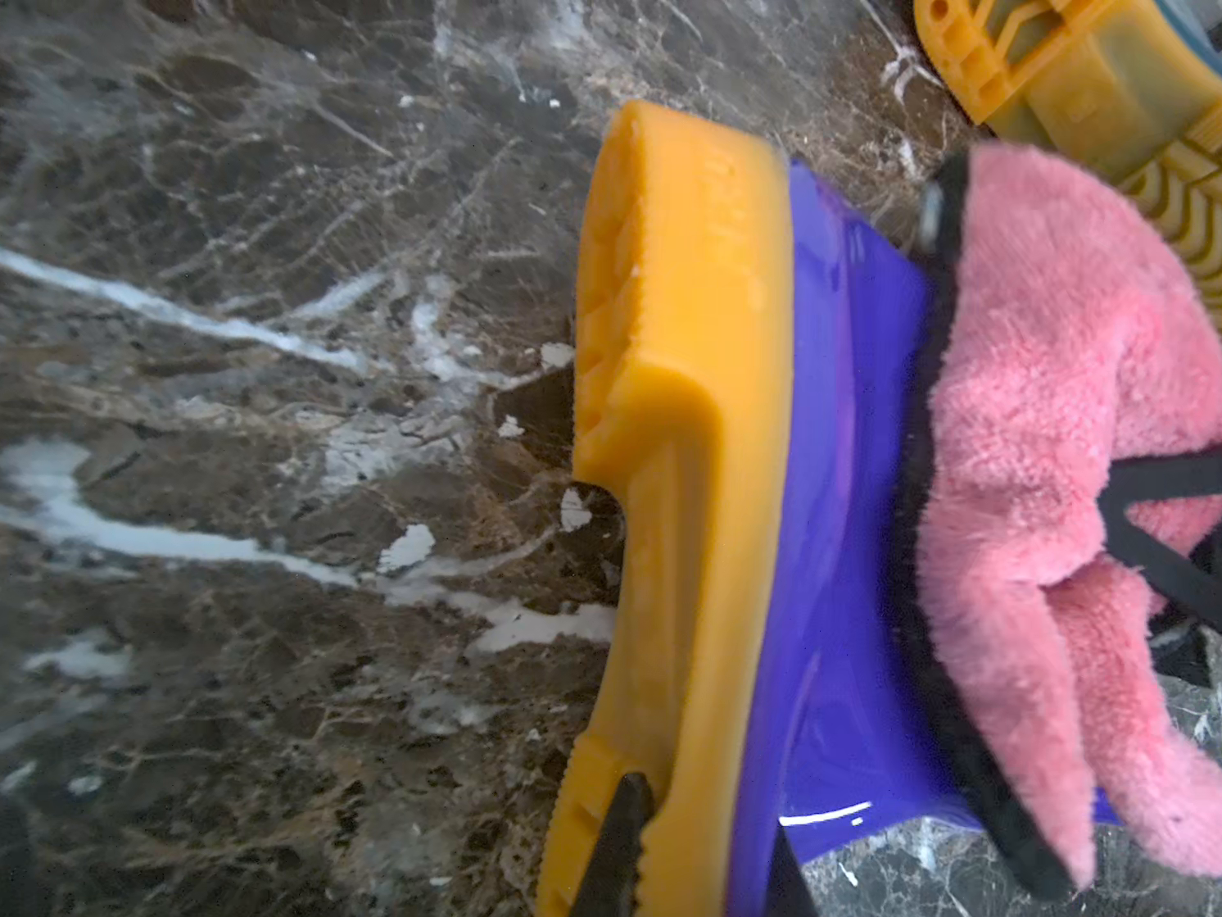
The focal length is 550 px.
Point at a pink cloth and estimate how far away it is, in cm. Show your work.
Location: (1088, 374)
Opposite edges: (1074, 165), (1094, 787)
Apparent size = √((1094 - 1074)² + (787 - 165)²) = 622 px
Physical size ≈ 14.4 cm
Distance = focal length × physical size / apparent size = 550 × 14.4 / 622 = 12.7 cm
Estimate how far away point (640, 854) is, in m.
0.06
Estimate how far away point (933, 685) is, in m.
0.13
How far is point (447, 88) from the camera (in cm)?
14.3
